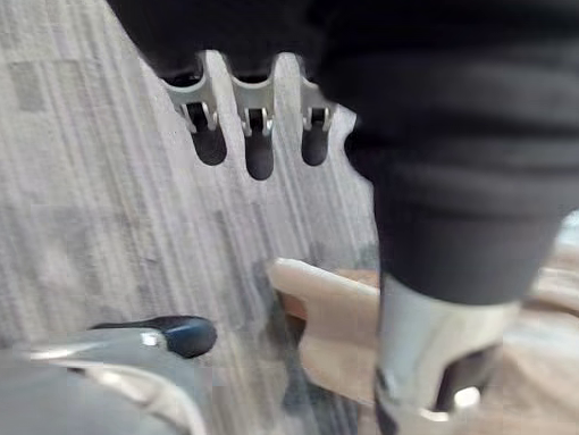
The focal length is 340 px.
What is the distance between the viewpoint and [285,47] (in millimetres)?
78

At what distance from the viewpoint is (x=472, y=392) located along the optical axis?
0.252 feet

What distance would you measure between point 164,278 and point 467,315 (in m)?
0.566

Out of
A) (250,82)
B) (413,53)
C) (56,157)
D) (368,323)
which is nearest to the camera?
(413,53)

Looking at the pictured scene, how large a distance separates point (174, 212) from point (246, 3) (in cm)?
54.9

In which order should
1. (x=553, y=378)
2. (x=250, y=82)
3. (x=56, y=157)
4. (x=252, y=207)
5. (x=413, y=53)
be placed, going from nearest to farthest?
(x=413, y=53) → (x=250, y=82) → (x=553, y=378) → (x=56, y=157) → (x=252, y=207)

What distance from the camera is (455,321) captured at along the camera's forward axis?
0.064 metres

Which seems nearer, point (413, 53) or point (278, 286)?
point (413, 53)

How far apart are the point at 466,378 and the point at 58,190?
1.905 feet

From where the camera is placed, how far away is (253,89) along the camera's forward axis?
0.127 m

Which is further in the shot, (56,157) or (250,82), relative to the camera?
(56,157)

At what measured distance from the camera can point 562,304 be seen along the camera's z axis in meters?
0.317

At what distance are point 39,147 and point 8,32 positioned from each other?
6.56 inches

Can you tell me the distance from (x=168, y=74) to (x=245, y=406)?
2.088ft

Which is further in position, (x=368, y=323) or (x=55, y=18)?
(x=55, y=18)

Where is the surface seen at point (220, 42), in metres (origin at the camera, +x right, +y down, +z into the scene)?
(-0.016, -0.041, 0.081)

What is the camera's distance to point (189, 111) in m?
0.140

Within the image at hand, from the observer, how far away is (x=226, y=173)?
629mm

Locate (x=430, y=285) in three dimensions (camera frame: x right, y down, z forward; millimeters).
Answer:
(26, 12, 63)

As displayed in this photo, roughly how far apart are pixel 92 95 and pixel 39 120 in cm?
8.2

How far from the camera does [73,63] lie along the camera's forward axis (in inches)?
20.74

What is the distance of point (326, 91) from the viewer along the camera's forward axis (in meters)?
0.063

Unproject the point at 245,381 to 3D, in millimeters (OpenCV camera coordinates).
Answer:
(-78, 292, 622)
